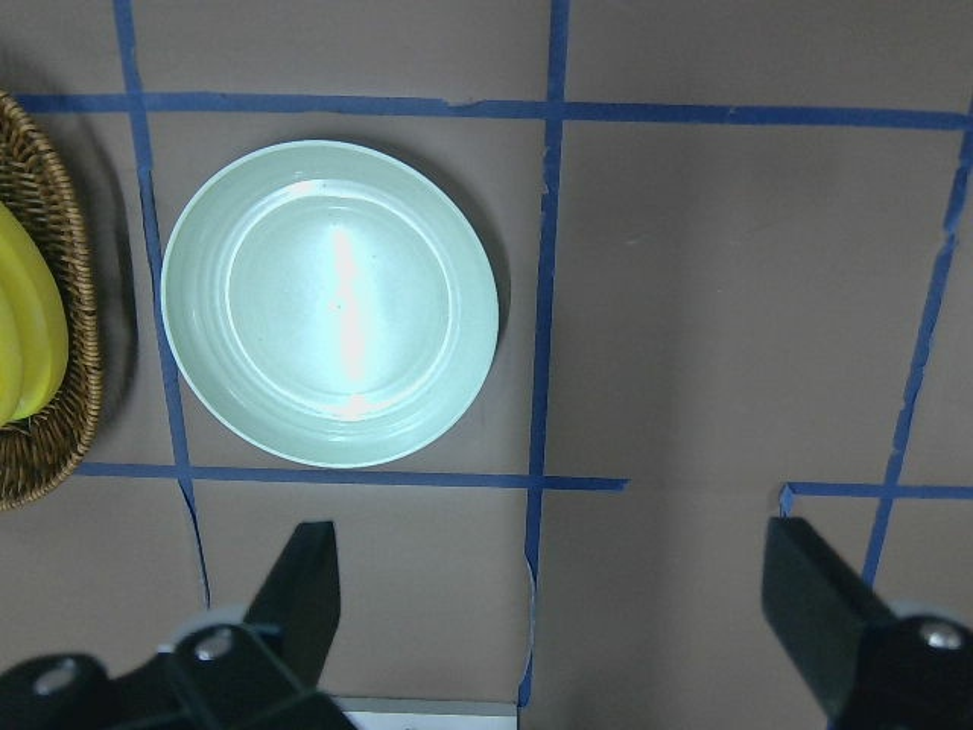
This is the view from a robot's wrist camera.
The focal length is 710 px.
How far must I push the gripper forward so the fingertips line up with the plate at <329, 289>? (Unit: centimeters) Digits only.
28.1
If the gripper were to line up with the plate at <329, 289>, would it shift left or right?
left
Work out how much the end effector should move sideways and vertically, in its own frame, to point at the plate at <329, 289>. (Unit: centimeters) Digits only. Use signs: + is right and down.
[-12.1, -2.6]
